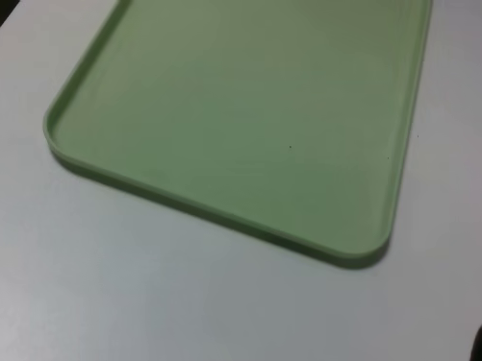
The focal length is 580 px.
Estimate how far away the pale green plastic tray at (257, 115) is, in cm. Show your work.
Real span ≈ 26.3 cm
Edge pixels: (72, 74), (407, 133)
Span in the image = √((407 - 72)² + (133 - 74)²) = 340 px
Distance = focal length × real span / span in the image = 580 × 26.3 / 340 = 44.9 cm
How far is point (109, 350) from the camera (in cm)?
35.3
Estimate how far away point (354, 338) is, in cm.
37.6
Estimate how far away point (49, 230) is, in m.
0.389
